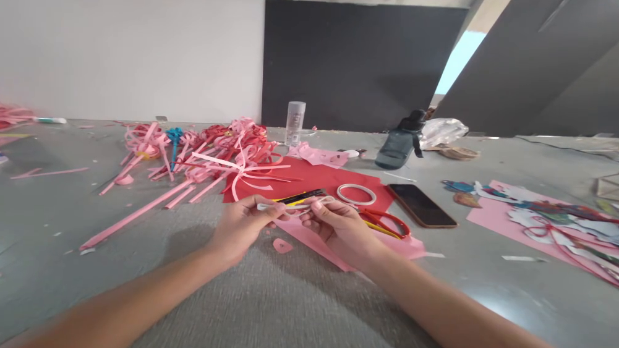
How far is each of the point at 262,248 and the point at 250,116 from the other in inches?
30.97

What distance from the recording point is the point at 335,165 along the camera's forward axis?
643 mm

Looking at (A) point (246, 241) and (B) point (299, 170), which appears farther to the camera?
(B) point (299, 170)

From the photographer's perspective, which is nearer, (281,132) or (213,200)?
(213,200)

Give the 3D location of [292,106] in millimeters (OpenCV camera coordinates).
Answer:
(-58, -295, 632)

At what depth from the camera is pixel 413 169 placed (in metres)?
0.687

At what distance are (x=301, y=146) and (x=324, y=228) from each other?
0.488 meters

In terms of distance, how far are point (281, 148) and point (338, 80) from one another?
708 mm

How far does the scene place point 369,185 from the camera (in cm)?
55.1

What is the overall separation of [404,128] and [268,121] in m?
0.629

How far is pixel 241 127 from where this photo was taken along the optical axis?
2.166 feet

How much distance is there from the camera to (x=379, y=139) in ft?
2.967

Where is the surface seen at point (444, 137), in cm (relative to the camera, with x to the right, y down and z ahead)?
(51.1, -18.8, 83.6)

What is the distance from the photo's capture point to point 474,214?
0.517 meters

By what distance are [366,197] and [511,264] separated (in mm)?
265

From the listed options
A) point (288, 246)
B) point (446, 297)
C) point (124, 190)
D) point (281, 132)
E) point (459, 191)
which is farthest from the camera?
point (281, 132)

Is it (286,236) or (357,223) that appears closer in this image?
(357,223)

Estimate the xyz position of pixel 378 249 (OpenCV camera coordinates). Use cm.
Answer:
(8.7, 13.0, 27.3)

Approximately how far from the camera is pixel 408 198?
20.60 inches

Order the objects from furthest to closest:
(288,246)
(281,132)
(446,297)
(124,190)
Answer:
(281,132) > (124,190) > (288,246) > (446,297)

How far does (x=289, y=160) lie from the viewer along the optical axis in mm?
630

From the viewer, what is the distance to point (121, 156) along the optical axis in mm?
536

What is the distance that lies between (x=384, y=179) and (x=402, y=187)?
0.052 meters
